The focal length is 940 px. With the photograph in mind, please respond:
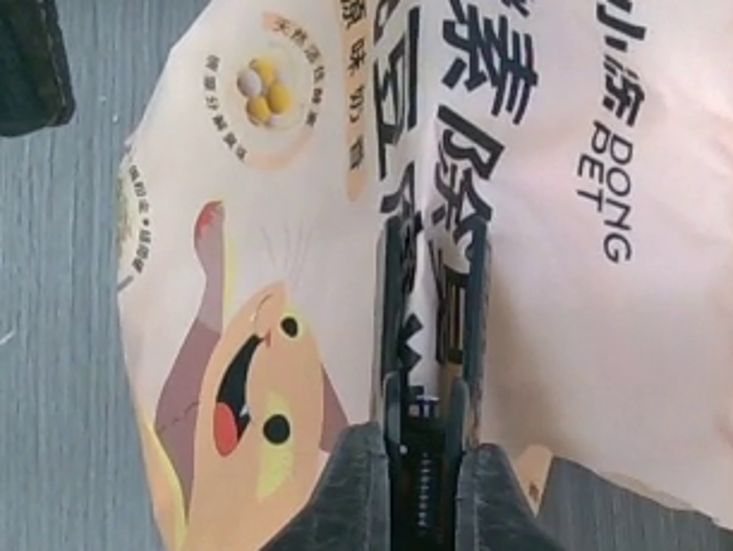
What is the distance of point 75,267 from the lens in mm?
357

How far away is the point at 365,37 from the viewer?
0.218 m

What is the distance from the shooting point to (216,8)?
24.5cm

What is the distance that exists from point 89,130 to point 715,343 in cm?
26.4

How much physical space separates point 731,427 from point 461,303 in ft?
0.185

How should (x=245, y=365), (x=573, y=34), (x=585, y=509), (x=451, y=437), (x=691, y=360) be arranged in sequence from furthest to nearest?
1. (x=585, y=509)
2. (x=245, y=365)
3. (x=573, y=34)
4. (x=691, y=360)
5. (x=451, y=437)

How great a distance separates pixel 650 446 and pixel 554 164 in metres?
0.059

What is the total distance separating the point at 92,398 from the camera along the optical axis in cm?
34.5

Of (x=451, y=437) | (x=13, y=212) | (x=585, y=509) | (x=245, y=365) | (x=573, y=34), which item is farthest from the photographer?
(x=13, y=212)

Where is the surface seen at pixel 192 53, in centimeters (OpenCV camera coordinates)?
(-4.4, -5.6, 24.9)

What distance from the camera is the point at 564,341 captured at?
0.607 ft

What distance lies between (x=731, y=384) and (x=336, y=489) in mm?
96

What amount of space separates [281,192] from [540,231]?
0.251ft

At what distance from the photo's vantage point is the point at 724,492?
16.6 centimetres

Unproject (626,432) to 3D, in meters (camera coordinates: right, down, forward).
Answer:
(0.050, 0.030, 0.177)

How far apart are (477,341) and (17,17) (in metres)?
0.093

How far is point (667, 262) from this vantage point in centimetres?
19.0

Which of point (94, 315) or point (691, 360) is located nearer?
point (691, 360)

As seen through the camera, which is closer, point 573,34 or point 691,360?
point 691,360

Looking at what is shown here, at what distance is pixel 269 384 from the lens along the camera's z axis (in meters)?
0.229

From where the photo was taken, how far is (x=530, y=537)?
0.098 m

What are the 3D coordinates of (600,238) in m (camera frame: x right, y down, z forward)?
(0.047, -0.007, 0.188)
